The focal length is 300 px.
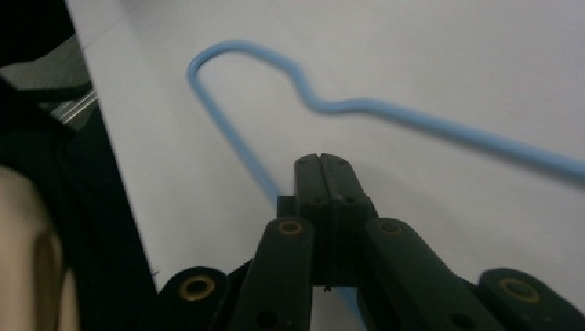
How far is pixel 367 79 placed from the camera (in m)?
0.120

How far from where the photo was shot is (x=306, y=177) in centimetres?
8.5

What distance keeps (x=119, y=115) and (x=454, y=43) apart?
0.161m

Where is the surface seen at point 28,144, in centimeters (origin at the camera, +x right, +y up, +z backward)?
(-22.8, 1.8, -25.7)

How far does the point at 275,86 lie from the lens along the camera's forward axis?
5.23 inches

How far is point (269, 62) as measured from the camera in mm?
137

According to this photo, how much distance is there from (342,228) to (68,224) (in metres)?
0.234

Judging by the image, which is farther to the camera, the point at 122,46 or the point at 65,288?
the point at 65,288

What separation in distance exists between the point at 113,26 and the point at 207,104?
9.3 centimetres

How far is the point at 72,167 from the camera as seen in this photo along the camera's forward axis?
0.832 feet

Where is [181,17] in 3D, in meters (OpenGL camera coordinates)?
(-0.060, 0.081, -0.163)

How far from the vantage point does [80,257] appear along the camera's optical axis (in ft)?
0.693

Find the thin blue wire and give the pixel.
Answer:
(238,138)

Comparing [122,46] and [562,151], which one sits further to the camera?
[122,46]

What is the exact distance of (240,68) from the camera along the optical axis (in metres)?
0.141

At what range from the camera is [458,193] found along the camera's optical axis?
100 millimetres

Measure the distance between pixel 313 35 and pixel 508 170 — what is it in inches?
3.66

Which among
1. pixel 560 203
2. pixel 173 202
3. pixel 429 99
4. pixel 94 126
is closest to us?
pixel 560 203
